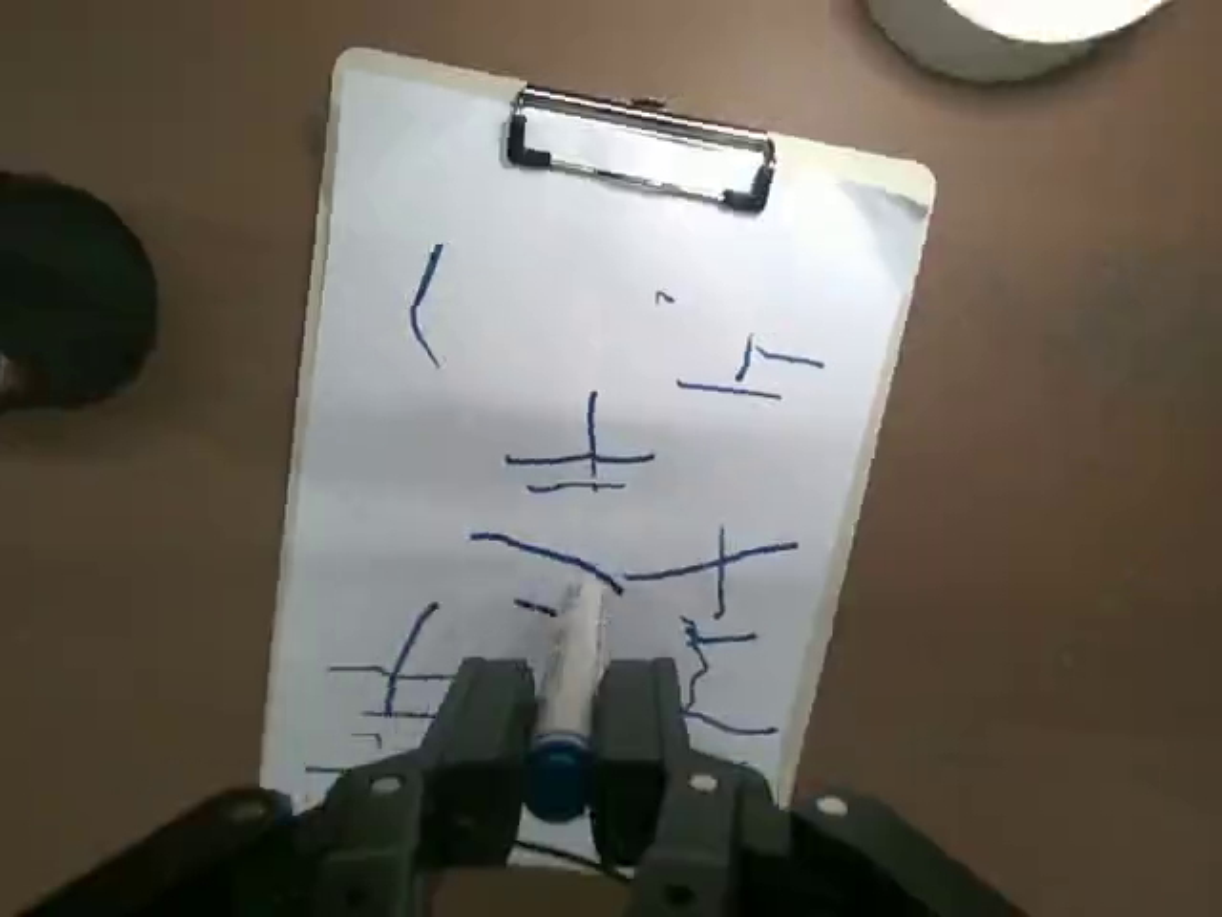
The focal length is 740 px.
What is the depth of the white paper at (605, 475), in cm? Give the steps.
Actual size ≈ 22.0 cm
Opposite edges: (298, 434), (857, 509)
Apparent size = √((857 − 298)² + (509 − 434)²) = 564 px
Depth = focal length × actual size / apparent size = 740 × 22.0 / 564 = 28.9 cm
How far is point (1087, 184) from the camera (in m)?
0.278
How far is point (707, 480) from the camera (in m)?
0.290
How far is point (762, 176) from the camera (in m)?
0.266
